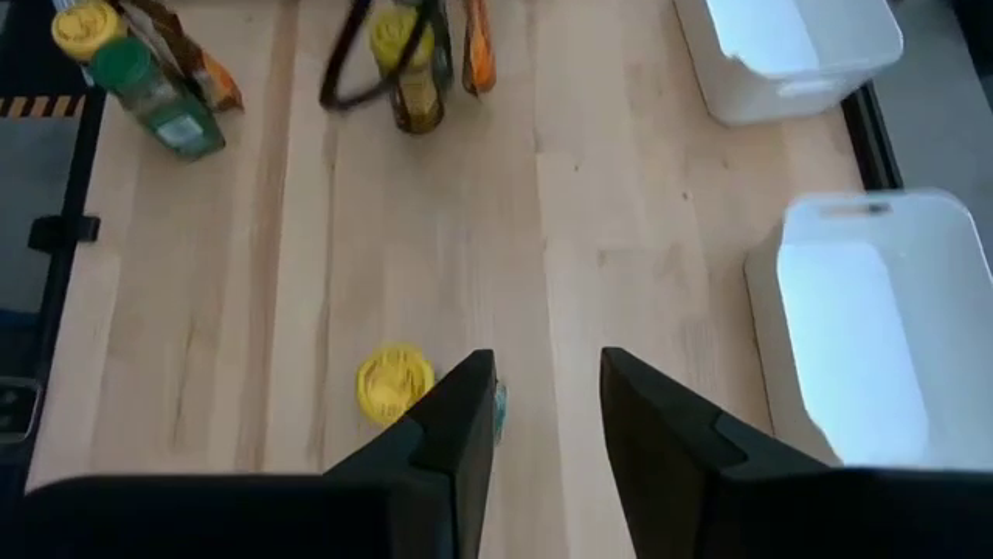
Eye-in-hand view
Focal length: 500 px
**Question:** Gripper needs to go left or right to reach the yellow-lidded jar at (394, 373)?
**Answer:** Left, that's it.

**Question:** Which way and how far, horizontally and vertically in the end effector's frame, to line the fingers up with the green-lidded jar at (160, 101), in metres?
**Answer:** The in-plane displacement from the gripper axis to the green-lidded jar at (160, 101) amounts to 0.280 metres to the left and 0.051 metres up.

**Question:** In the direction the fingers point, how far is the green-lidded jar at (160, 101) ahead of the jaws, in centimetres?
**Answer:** 32.6 centimetres or so.

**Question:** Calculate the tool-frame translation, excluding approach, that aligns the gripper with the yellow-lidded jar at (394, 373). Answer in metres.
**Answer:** The gripper should go 0.074 metres to the left and 0.105 metres down.

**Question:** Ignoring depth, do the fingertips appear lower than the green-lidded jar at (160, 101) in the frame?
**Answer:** Yes.

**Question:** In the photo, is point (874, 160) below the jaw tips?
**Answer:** No.

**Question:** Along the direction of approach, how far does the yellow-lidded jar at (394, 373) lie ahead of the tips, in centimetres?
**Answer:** 17.4 centimetres ahead.

